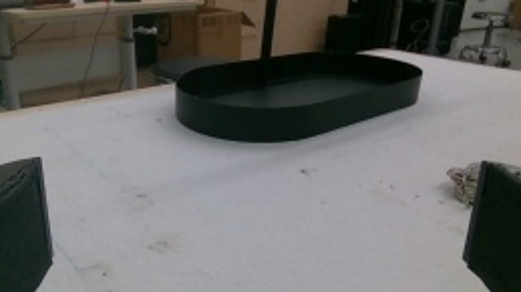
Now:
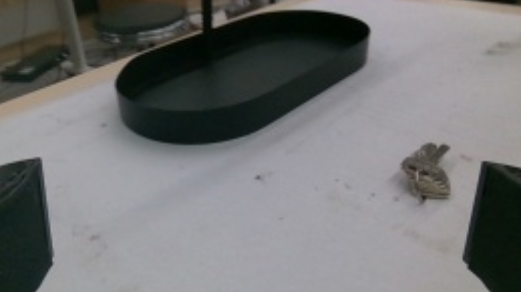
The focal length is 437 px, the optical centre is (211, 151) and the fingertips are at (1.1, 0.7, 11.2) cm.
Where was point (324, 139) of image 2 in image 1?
[371, 152]
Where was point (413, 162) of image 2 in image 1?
[460, 171]
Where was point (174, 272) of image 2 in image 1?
[214, 229]
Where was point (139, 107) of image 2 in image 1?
[198, 103]
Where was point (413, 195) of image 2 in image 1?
[459, 201]
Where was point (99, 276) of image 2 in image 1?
[142, 223]
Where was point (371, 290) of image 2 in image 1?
[411, 266]
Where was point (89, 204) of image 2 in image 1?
[139, 172]
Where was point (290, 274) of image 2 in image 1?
[330, 244]
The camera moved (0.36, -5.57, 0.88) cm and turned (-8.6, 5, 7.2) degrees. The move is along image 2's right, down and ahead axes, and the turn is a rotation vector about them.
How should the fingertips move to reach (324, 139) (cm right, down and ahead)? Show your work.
In image 1: (371, 152)
Lens distortion: small
Corrected for the turn = (371, 152) rotated by (8.6, -5, -7.2) degrees = (326, 69)
Disparity in y = 69 − 139 = -70 px
Pixels from centre = 69 − 151 = -82 px
Depth = (focal length × move down − pixels from centre × move ahead) / disparity = (437 × (-5.57) − (-82) × 0.88) / (-70) = (-2434.09 − (-72.16)) / (-70) = -2361.93 / (-70) = 33.7 cm
Right of the camera = (x − centre x) × depth / focal length = (324 − 211) × 33.7 / 437 = 8.7 cm
Down from the camera = (y − centre y) × depth / focal length = (139 − 151) × 33.7 / 437 = -0.9 cm
From the fingertips = (right, down, depth) − fingertips = (8.7, -0.9, 33.7) − (1.1, 0.7, 11.2) = (7.6, -1.6, 22.5) cm
Between the fingers? no
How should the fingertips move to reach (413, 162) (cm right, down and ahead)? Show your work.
In image 1: (460, 171)
Lens distortion: small
Corrected for the turn = (460, 171) rotated by (8.6, -5, -7.2) degrees = (410, 78)
Disparity in y = 78 − 162 = -84 px
Pixels from centre = 78 − 151 = -73 px
Depth = (focal length × move down − pixels from centre × move ahead) / disparity = (437 × (-5.57) − (-73) × 0.88) / (-84) = (-2434.09 − (-64.24)) / (-84) = -2369.85 / (-84) = 28.2 cm
Right of the camera = (x − centre x) × depth / focal length = (413 − 211) × 28.2 / 437 = 13.0 cm
Down from the camera = (y − centre y) × depth / focal length = (162 − 151) × 28.2 / 437 = 0.7 cm
From the fingertips = (right, down, depth) − fingertips = (13.0, 0.7, 28.2) − (1.1, 0.7, 11.2) = (11.9, 0.0, 17.0) cm
Between the fingers? no
